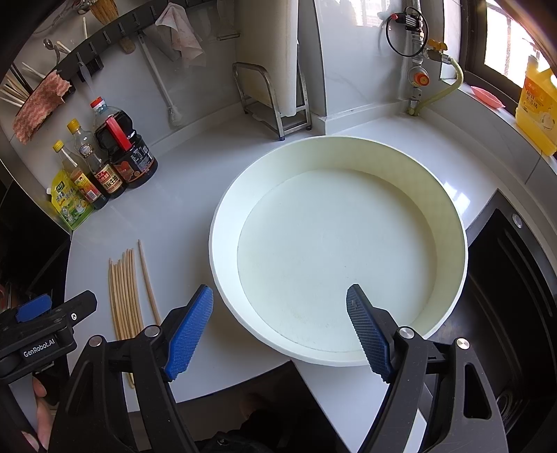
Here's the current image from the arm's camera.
Query: Please tell me whether the spot at (262, 368) or the spot at (146, 268) is farther from the camera.
Result: Looks like the spot at (146, 268).
Query: Please tell me whether the spot at (378, 116) or the spot at (99, 250) is farther from the camera.
Result: Looks like the spot at (378, 116).
Query: From where this photo was taken, how far away is the spot at (216, 172)? [centimeters]
Result: I'd estimate 41.2 cm.
Query: How far away does the spot at (164, 208) sit from the point where this was shot? [centimeters]
Result: Roughly 38.5 cm.
